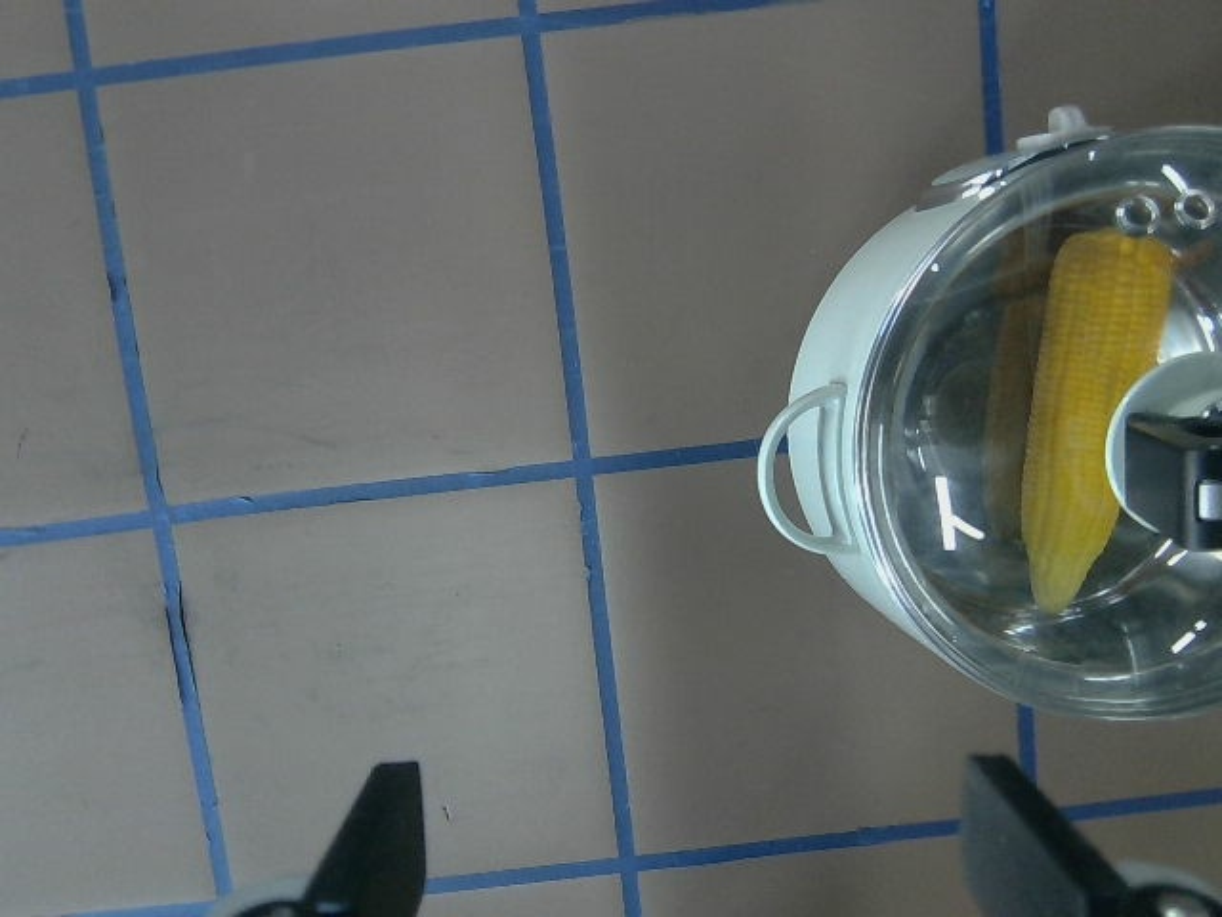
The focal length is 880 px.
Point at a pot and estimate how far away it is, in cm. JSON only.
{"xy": [957, 463], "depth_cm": 45.1}
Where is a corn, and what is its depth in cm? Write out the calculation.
Pixel: (1110, 287)
Edge pixels: (1046, 610), (1121, 233)
Span in pixels = sqrt((1121 - 1046)^2 + (610 - 233)^2) = 384 px
Real span ≈ 17.8 cm
Depth = focal length * real span / span in pixels = 880 * 17.8 / 384 = 40.8 cm
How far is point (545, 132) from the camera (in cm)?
47.2
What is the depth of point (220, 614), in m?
0.503
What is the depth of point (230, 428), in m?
0.490
